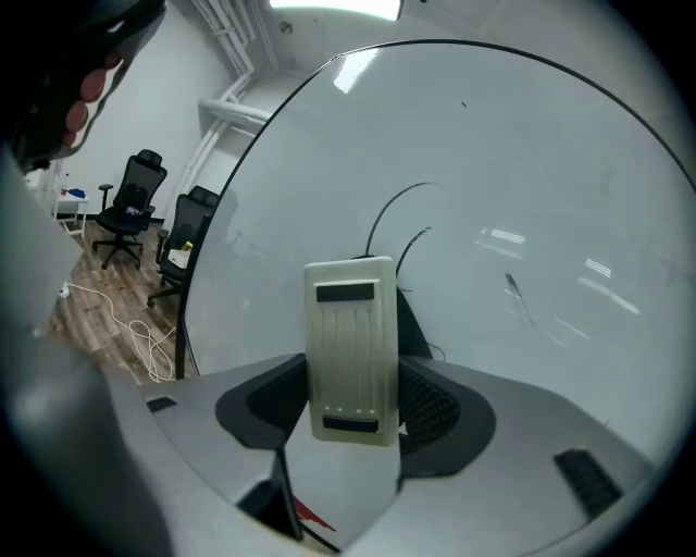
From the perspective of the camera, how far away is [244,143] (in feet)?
5.58

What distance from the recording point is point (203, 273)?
32.2 centimetres

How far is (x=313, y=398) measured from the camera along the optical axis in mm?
80

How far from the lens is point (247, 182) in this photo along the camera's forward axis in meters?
0.27

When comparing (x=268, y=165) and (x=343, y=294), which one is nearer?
(x=343, y=294)

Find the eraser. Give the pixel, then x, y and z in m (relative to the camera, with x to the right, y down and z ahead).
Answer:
(351, 348), at (-0.001, 0.036, 0.082)

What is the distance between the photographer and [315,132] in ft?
0.64

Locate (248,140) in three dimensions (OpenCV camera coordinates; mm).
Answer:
(-1492, -1972, 1702)

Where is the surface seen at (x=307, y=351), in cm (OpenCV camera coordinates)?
(-2.6, 4.1, 8.6)

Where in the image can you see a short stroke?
(518,295)

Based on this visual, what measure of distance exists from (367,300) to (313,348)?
0.130 ft

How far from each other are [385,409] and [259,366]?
0.07 m

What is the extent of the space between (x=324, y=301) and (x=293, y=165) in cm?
22.7

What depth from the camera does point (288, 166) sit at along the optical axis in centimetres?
21.2

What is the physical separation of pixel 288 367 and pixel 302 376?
0.53 inches

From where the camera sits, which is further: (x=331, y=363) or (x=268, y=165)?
(x=268, y=165)

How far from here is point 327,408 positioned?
78 millimetres

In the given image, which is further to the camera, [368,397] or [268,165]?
[268,165]

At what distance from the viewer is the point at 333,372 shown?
82 mm
